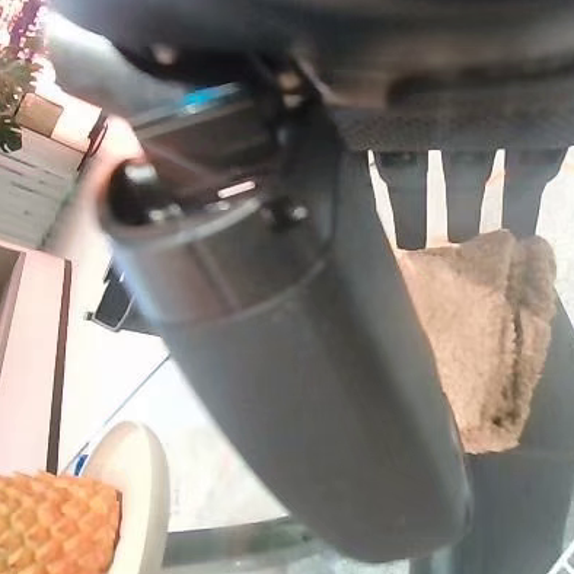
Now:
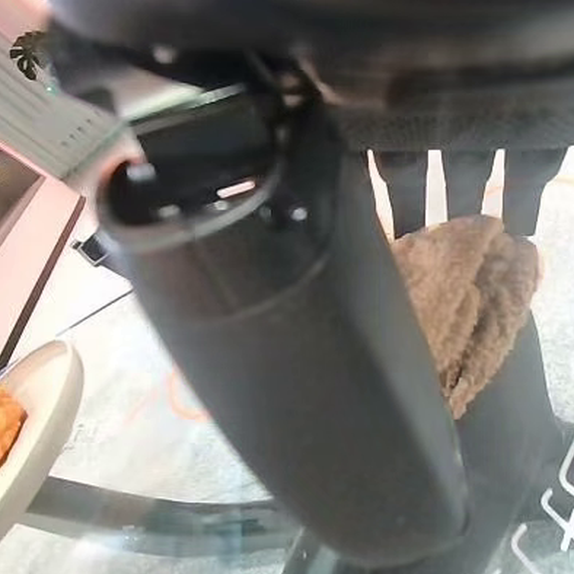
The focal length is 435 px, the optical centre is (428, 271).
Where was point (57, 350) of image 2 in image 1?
[126, 429]
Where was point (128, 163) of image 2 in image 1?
on the gripper
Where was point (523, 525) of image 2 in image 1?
out of view
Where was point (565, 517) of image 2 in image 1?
out of view
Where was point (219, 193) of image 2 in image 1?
on the gripper
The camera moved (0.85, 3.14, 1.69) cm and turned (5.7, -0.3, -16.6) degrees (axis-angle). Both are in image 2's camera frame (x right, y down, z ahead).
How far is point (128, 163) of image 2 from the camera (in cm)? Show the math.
In image 1: it moves with the camera, so can't triangulate
Depth ≈ 5.2 cm
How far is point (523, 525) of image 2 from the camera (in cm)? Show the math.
In image 1: out of view, so can't triangulate
Depth ≈ 13.0 cm
